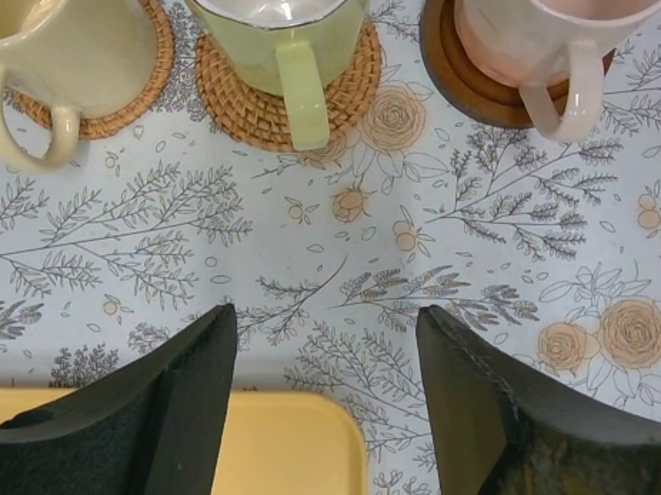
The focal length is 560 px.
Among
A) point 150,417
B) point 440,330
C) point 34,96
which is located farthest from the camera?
point 34,96

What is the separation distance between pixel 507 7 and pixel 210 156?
0.565ft

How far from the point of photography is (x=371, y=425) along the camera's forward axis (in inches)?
12.03

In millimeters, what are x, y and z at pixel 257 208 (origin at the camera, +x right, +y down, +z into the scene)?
(-41, -22, 316)

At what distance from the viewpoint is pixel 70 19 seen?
0.228m

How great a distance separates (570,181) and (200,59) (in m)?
0.222

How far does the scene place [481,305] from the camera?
0.311 m

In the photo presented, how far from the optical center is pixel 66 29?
0.230 meters

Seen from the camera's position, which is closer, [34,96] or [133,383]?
[133,383]

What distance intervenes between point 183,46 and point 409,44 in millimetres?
131

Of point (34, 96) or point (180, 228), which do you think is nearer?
point (34, 96)

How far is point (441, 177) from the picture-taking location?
1.040 ft

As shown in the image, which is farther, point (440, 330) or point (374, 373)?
point (374, 373)

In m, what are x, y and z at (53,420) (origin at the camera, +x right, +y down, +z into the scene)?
(-0.037, 0.023, 0.075)

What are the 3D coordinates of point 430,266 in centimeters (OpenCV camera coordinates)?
(5.6, 1.0, 31.3)

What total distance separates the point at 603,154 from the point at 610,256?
2.29 inches

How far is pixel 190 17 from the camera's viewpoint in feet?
1.069

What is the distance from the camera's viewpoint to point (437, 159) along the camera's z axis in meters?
0.318

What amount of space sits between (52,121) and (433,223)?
0.224m

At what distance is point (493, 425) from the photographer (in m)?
0.083

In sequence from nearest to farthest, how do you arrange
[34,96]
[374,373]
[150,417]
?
[150,417] → [34,96] → [374,373]

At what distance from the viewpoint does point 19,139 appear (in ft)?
1.049

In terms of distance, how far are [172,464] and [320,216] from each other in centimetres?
23.1
